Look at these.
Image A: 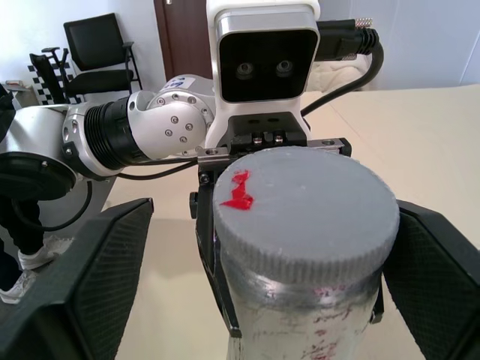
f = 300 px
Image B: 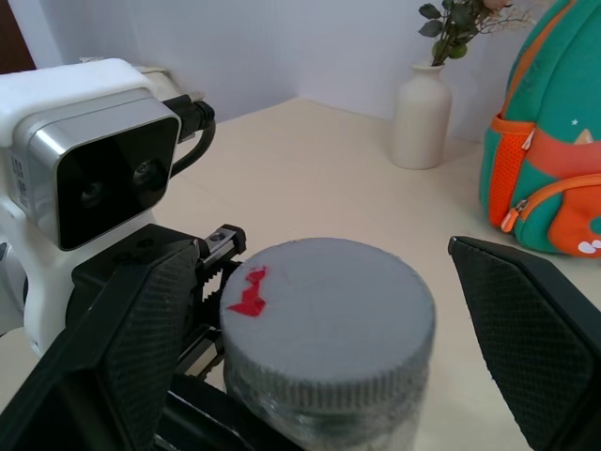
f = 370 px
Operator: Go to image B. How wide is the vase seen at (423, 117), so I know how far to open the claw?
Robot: Something like 7.3 cm.
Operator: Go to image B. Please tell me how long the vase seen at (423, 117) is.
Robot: Best guess, 13.8 cm.
